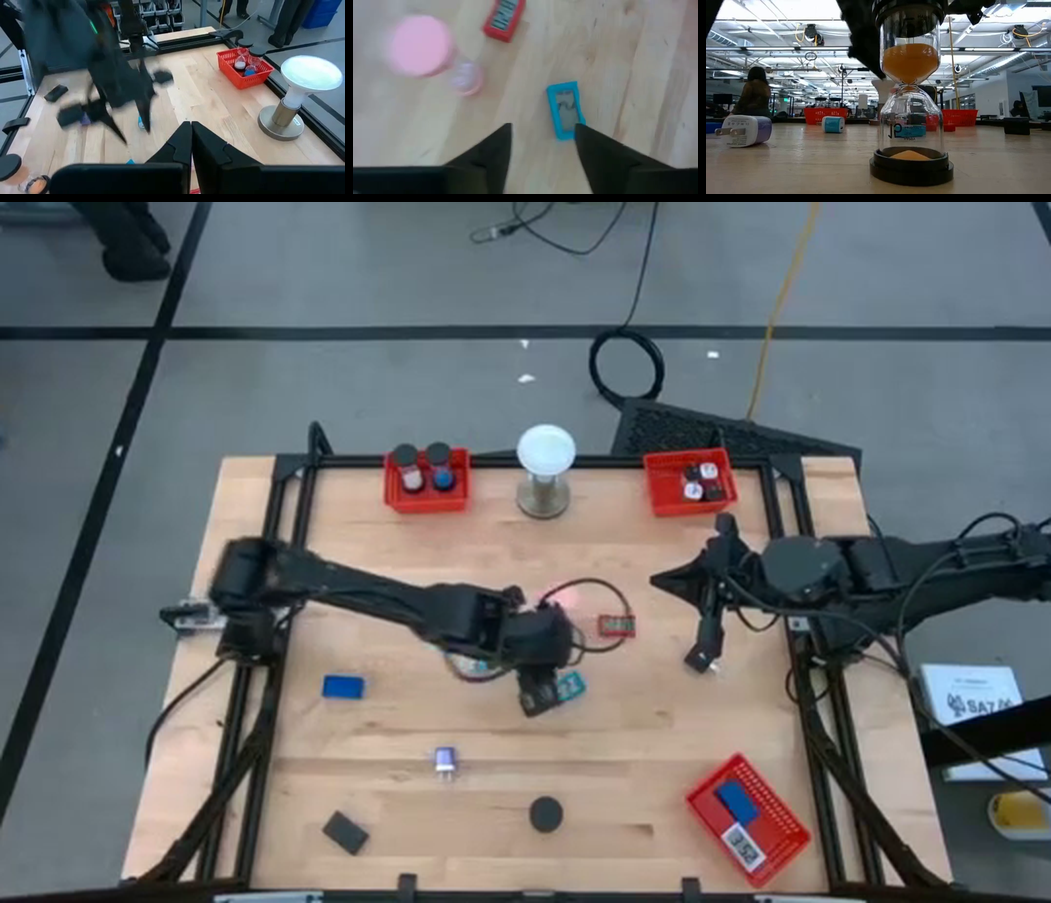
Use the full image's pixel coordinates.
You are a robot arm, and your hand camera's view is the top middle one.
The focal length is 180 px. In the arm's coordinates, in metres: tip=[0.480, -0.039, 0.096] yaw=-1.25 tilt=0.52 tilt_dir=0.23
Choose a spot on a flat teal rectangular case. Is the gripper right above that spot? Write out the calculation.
Flat teal rectangular case: at (564, 109)
Going straight down, the gripper lands at: (531, 128)
Error right in the picture ~ 0.039 m
Error up in the picture ~ 0.023 m
Picture right, in the arm's axes = (cos(yaw), sin(yaw)) = (cos(-1.25), sin(-1.25)) = (0.315, -0.949)
Picture up, in the arm's axes = (-sin(yaw), cos(yaw)) = (0.949, 0.315)
Move = error right * picture right + error up * picture up = 0.039 * (0.315, -0.949) + 0.023 * (0.949, 0.315) = (0.034, -0.030) m
New position = tip + move = (0.480, -0.039) + (0.034, -0.030) = (0.514, -0.069) m
Distance to move = sqrt(0.034**2 + (-0.030)**2) = 0.045 m
Lined up (within 0.02 m)? 0.045 >= 0.02, so no
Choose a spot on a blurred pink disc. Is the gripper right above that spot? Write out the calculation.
Blurred pink disc: at (420, 46)
Going straight down, the gripper lands at: (531, 128)
Error right in the picture ~ -0.082 m
Error up in the picture ~ 0.056 m
Picture right, in the arm's axes = (cos(yaw), sin(yaw)) = (cos(-1.25), sin(-1.25)) = (0.315, -0.949)
Picture up, in the arm's axes = (-sin(yaw), cos(yaw)) = (0.949, 0.315)
Move = error right * picture right + error up * picture up = -0.082 * (0.315, -0.949) + 0.056 * (0.949, 0.315) = (0.027, 0.095) m
New position = tip + move = (0.480, -0.039) + (0.027, 0.095) = (0.507, 0.056) m
Distance to move = sqrt(0.027**2 + 0.095**2) = 0.099 m
Lined up (within 0.02 m)? 0.099 >= 0.02, so no
